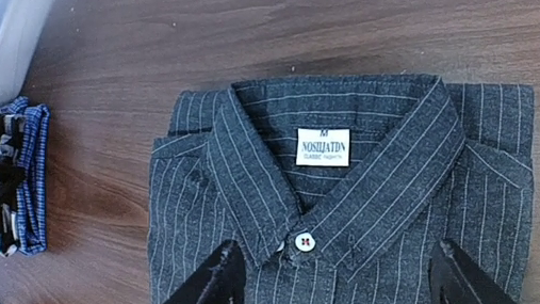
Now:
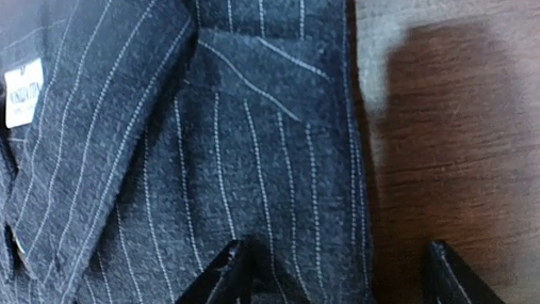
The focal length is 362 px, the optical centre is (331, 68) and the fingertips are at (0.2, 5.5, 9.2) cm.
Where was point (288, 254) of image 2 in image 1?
[493, 248]
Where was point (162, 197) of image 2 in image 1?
[437, 217]
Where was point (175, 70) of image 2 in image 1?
[457, 157]
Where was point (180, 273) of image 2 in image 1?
[429, 260]
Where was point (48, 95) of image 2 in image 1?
[381, 157]
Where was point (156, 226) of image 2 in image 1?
[428, 232]
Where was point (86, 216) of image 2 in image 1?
[391, 224]
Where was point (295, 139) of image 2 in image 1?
[513, 194]
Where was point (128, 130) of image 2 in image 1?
[436, 183]
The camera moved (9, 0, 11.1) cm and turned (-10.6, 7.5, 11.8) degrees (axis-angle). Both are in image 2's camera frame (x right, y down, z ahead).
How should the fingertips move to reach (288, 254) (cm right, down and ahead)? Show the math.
Match in image 1: (493, 248)
Lens distortion: too large to triangulate
Depth by eye: about 8.2 cm
Right of the camera: about -1.1 cm
Down from the camera: about 4.7 cm
Offset = (right, down, depth) - fingertips = (-1.1, 4.7, 8.2) - (0.2, 5.5, 9.2) = (-1.3, -0.8, -1.0) cm
Would closing now pinch that exact spot? maybe
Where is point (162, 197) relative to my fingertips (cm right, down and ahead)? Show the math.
Match in image 1: (437, 217)
Lens distortion: too large to triangulate
Depth by eye: about 8.6 cm
Right of the camera: about -4.5 cm
Down from the camera: about 3.5 cm
Offset = (right, down, depth) - fingertips = (-4.5, 3.5, 8.6) - (0.2, 5.5, 9.2) = (-4.7, -2.0, -0.6) cm
Would closing now pinch that exact spot? no
